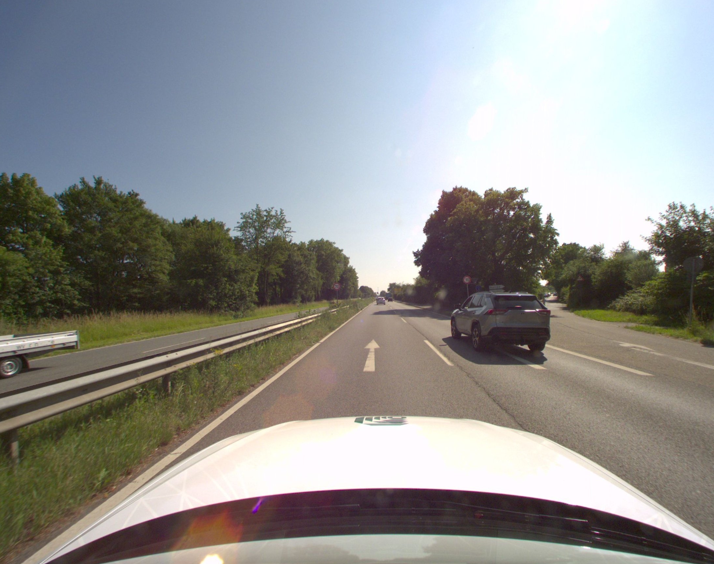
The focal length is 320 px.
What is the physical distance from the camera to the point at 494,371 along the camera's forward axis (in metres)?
6.22

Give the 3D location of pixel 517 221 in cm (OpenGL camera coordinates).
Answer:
(1522, 562, -2933)

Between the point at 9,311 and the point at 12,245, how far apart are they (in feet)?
15.6

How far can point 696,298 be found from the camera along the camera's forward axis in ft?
52.8

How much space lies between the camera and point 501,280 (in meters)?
31.1

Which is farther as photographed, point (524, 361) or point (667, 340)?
point (667, 340)

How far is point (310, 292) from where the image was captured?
233 ft

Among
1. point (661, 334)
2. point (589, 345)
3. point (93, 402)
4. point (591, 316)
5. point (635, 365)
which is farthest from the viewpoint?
point (591, 316)

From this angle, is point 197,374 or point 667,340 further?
point 667,340

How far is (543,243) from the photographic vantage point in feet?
92.8

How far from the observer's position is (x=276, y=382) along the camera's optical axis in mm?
6034

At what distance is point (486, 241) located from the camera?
32.2 meters

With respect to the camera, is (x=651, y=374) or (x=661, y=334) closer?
(x=651, y=374)

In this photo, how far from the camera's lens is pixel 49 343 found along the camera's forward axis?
9.03 metres

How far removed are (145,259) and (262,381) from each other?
3261 centimetres

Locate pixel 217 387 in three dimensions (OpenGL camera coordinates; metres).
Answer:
(-2.16, -1.62, -5.02)

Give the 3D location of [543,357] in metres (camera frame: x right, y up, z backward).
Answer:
(4.71, -1.88, -7.65)

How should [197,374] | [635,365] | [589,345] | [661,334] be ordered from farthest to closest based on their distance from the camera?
1. [661,334]
2. [589,345]
3. [635,365]
4. [197,374]

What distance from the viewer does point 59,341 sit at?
9250 mm

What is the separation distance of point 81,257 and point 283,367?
29.6 metres

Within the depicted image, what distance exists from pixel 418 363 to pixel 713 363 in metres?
6.77

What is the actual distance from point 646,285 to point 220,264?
33.4 m

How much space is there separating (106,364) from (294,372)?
6492 mm
